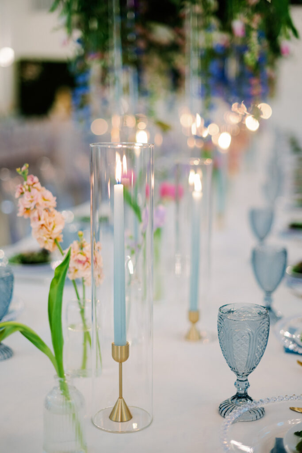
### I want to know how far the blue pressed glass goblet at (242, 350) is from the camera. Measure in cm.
110.8 cm

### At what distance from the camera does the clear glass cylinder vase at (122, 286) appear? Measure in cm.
109.9 cm

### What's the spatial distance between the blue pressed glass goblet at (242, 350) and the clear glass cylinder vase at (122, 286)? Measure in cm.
19.3 cm

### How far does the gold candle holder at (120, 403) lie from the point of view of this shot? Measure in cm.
111.9 cm

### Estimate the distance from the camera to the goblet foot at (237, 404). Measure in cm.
114.3 cm

